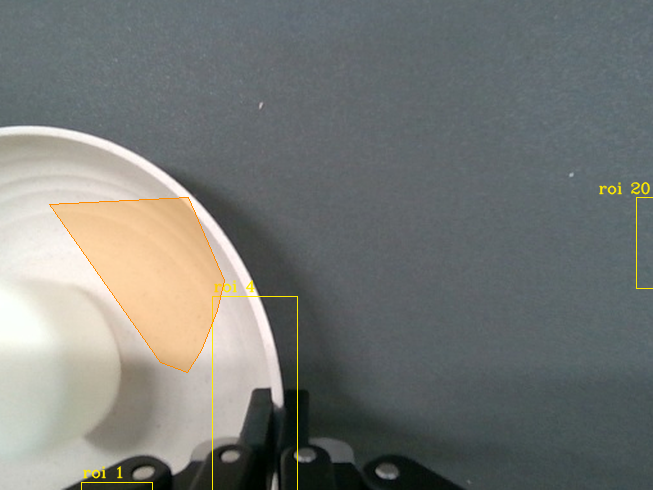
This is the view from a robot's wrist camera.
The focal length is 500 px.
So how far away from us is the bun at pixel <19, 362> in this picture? About 14.8 cm.
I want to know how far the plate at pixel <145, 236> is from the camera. About 17.0 cm.
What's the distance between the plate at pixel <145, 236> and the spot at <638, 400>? About 17.5 cm.
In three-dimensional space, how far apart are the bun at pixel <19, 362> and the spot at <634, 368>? About 19.8 cm.
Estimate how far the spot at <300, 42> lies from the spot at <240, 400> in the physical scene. About 12.9 cm.
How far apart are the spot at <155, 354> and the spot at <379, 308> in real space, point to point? About 8.2 cm.
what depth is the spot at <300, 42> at About 18.0 cm.
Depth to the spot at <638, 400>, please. About 16.8 cm.
